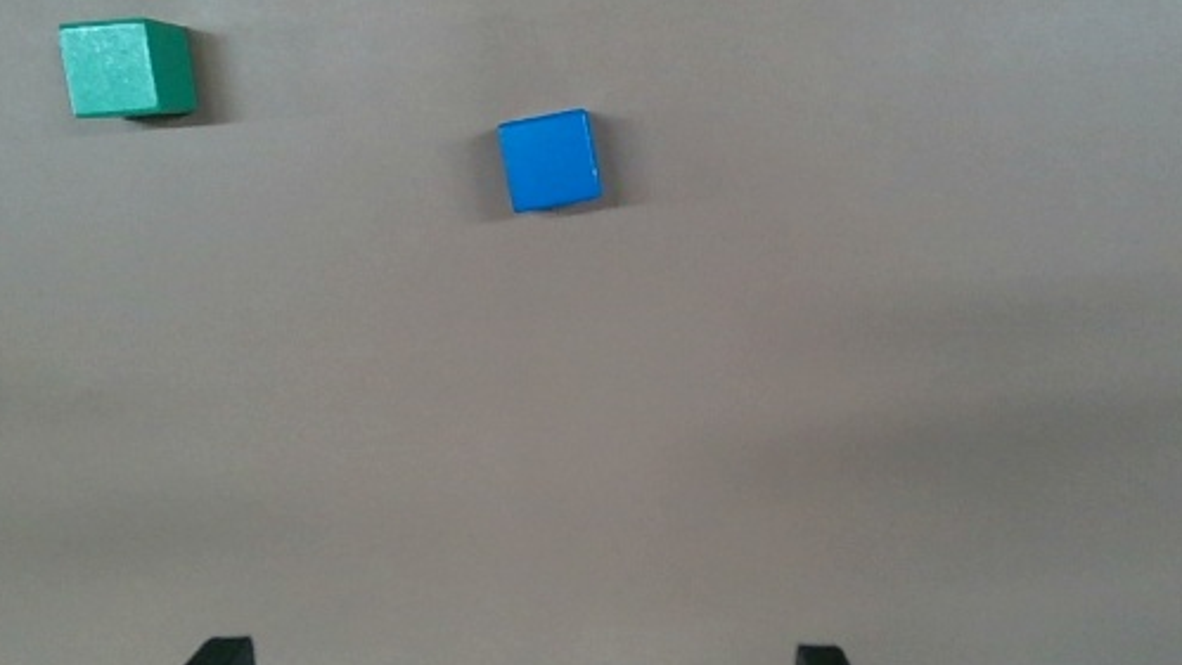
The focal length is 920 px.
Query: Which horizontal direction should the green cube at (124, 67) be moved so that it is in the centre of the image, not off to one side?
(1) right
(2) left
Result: 1
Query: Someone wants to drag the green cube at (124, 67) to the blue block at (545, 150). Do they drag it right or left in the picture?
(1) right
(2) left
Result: 1
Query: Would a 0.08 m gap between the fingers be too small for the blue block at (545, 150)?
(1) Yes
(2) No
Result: 2
